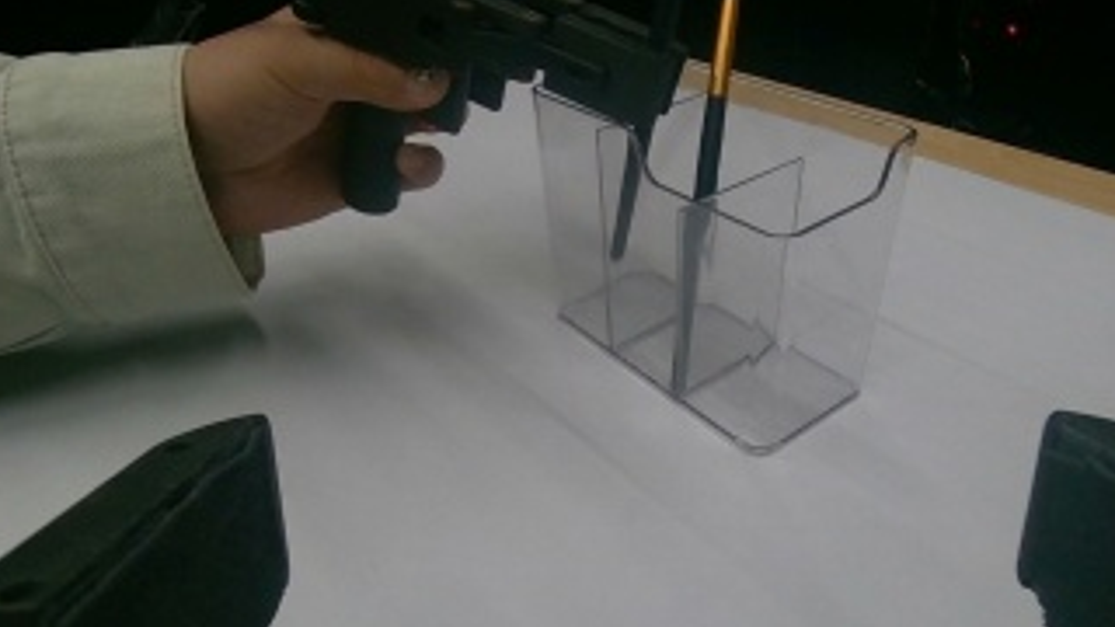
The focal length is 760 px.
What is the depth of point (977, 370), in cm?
29.9
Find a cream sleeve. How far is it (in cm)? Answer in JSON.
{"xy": [29, 231], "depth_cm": 27.7}
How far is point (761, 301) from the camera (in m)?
0.228
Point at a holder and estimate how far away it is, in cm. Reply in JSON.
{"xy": [723, 287], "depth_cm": 24.0}
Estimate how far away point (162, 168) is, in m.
0.277
